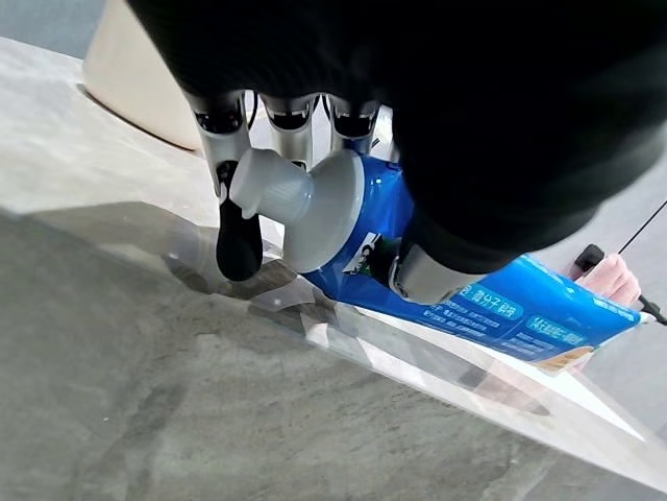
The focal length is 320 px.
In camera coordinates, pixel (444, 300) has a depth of 5 in.
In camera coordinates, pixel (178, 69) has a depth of 3 in.
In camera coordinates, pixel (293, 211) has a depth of 5 in.
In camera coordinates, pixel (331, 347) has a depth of 6 in.
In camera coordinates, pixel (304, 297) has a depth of 6 in.
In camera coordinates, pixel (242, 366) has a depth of 5 in.
